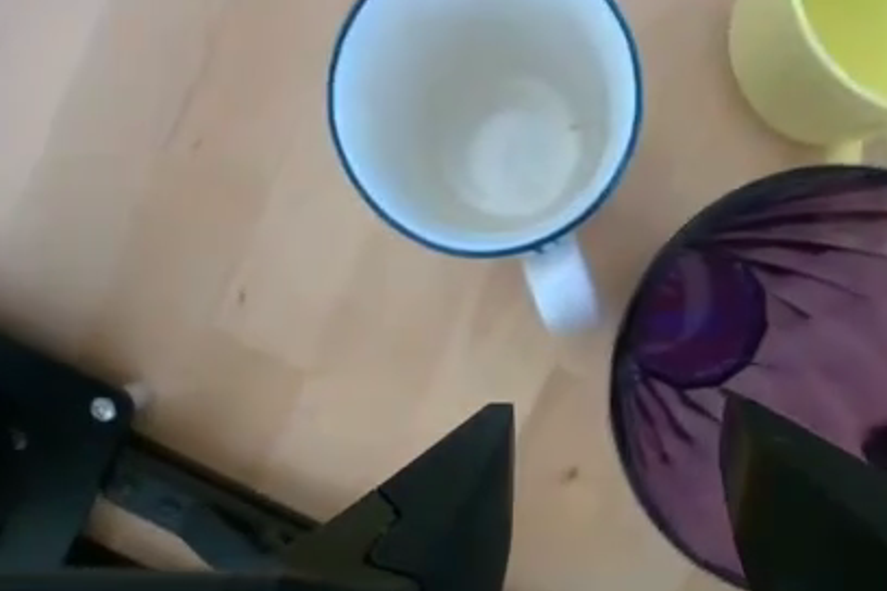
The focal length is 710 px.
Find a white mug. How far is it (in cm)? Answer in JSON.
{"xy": [494, 124], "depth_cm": 29.1}
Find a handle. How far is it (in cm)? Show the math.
Position in the image: (557, 268)
Endpoints: (535, 299), (590, 277)
Apparent size = √((590 − 535)² + (299 − 277)²) = 59 px
Physical size ≈ 1.7 cm
Depth = focal length × physical size / apparent size = 710 × 1.7 / 59 = 20.5 cm
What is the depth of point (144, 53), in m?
0.294
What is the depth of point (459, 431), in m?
0.092
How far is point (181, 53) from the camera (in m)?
0.294
